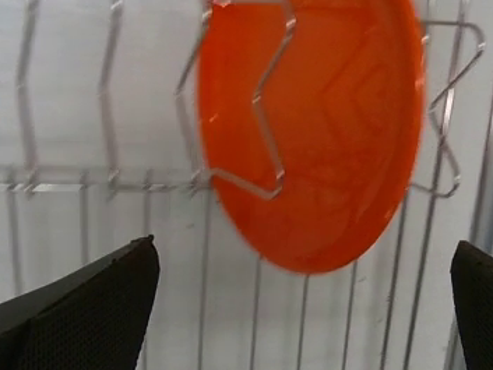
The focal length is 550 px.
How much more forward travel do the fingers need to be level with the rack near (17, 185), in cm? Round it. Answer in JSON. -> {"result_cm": 9}
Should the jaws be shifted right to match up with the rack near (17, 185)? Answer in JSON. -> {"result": false}
